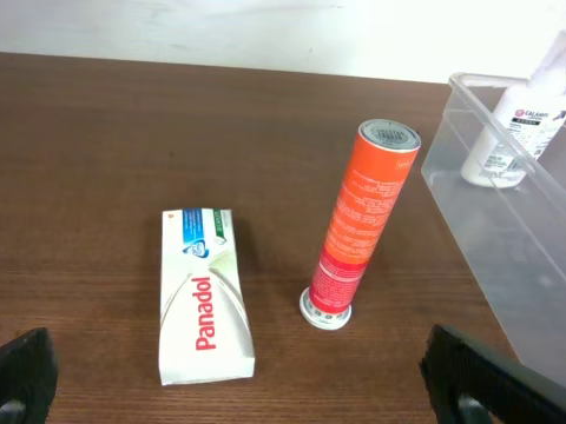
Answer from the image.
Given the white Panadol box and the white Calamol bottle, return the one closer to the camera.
white Panadol box
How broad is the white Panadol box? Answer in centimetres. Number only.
4.8
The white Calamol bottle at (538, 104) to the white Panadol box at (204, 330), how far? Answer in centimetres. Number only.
33.1
